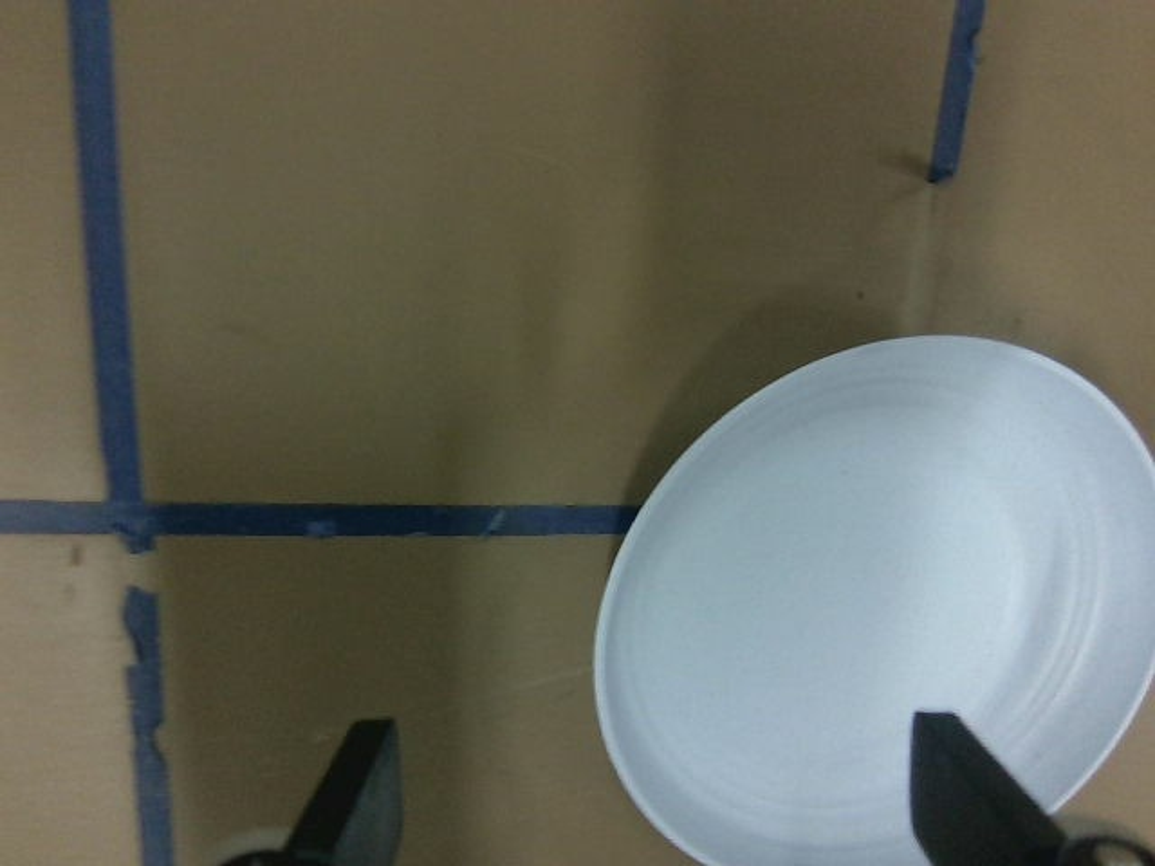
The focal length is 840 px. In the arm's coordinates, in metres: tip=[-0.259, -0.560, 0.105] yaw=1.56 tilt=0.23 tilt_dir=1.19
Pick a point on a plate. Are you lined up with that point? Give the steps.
Plate: at (912, 531)
Going straight down, the gripper lands at: (548, 550)
Offset right in the picture ≈ 0.127 m
Offset up in the picture ≈ -0.004 m
Picture right, in the arm's axes = (cos(yaw), sin(yaw)) = (cos(1.56), sin(1.56)) = (0.011, 1.000)
Picture up, in the arm's axes = (-sin(yaw), cos(yaw)) = (-1.000, 0.011)
Move = offset right · picture right + offset up · picture up = 0.127 · (0.011, 1.000) + (-0.004) · (-1.000, 0.011) = (0.005, 0.127) m
Goal = tip + move = (-0.259, -0.560) + (0.005, 0.127) = (-0.254, -0.433) m
Distance to move = √(0.005² + 0.127²) = 0.127 m
Lined up (within 0.02 m)? 0.127 ≥ 0.02, so no
